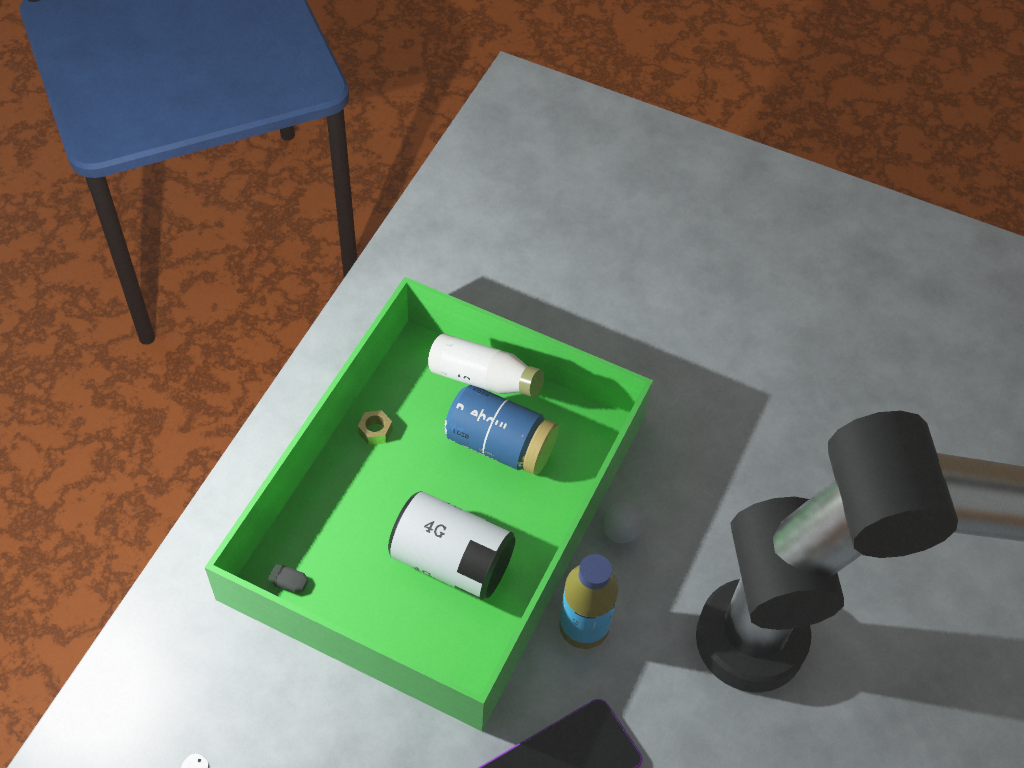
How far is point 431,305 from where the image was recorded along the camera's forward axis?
59.62 inches

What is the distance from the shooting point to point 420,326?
1557 mm

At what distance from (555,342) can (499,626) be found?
312 mm

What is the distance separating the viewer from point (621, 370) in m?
1.446

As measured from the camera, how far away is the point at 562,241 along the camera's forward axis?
5.376 ft

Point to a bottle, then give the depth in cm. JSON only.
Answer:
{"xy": [483, 366], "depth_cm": 141.6}

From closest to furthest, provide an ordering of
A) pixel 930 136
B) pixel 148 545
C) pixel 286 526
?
pixel 286 526, pixel 148 545, pixel 930 136

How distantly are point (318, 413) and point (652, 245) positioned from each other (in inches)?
18.94

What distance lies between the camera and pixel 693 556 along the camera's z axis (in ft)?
4.628

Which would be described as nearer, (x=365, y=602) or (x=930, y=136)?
(x=365, y=602)

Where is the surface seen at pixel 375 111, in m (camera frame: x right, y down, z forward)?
(-0.274, -0.547, 2.723)

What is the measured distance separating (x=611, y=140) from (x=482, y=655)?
28.32 inches

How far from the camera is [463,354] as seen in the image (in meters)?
1.429

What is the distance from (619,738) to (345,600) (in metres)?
0.305

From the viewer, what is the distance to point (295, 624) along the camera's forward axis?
1307 mm

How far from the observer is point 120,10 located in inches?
86.27

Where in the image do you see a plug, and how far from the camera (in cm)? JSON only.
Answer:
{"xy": [288, 579], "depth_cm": 136.1}

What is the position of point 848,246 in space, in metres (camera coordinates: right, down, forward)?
(0.410, -0.168, 1.651)

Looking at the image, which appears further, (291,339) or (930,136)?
(930,136)
